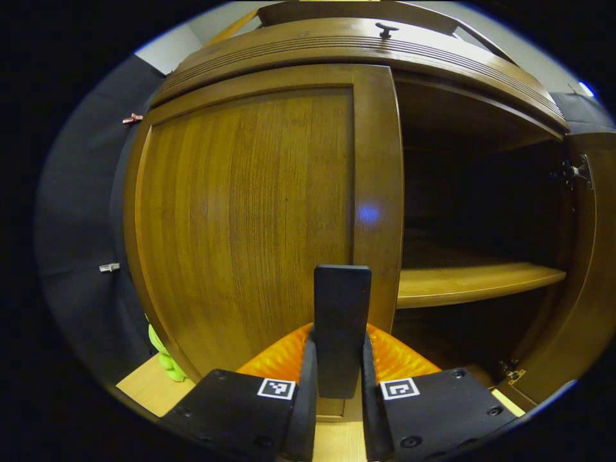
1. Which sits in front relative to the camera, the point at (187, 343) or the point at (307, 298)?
The point at (307, 298).
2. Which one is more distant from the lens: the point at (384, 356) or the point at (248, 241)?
The point at (248, 241).
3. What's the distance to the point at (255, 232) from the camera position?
Around 14.6 centimeters.
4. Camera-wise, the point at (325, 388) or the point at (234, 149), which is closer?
The point at (325, 388).
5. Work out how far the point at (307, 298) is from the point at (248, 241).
Around 6.4 centimeters.
